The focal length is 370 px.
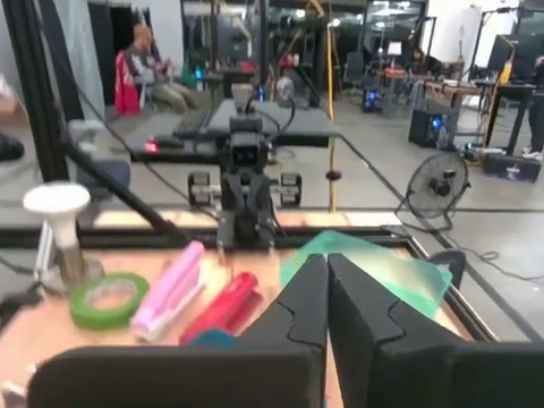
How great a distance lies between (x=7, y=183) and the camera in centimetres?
341.1

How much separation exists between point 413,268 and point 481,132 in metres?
4.164

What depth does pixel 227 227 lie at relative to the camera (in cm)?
80.9

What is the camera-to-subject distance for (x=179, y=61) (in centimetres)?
495.0

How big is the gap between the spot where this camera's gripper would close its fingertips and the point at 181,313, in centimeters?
55.0

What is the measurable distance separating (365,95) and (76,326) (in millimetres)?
5591

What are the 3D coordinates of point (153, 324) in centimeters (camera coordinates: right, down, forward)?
(-17.1, 17.5, 54.0)

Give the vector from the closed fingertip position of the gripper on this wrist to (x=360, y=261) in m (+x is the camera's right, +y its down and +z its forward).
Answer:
(0.163, 0.096, 0.620)

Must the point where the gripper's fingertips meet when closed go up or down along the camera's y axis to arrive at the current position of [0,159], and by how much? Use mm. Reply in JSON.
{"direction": "up", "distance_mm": 123}

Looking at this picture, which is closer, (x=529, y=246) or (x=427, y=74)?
(x=529, y=246)

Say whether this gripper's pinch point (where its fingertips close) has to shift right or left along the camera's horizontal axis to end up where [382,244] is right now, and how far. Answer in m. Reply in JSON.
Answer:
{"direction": "right", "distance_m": 0.231}

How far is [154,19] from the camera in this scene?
4.851 meters

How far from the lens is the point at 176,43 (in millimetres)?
4865

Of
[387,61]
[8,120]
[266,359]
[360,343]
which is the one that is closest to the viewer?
[266,359]

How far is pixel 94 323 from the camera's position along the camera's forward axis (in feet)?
1.844

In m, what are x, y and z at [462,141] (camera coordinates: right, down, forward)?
(2.345, -0.772, 4.348)

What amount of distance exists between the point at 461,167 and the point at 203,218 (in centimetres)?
240.5

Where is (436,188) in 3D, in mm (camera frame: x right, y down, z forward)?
(1234, -115, 2663)

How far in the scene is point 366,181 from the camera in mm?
3503

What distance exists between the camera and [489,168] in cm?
370.7

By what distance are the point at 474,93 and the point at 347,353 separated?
497.5 cm

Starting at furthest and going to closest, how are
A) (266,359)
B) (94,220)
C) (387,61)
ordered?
(387,61), (94,220), (266,359)

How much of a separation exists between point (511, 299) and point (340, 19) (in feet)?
15.001

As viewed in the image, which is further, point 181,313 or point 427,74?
point 427,74

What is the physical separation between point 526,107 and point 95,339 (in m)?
4.219

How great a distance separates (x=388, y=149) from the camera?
4.459 m

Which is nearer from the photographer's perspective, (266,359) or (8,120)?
(266,359)
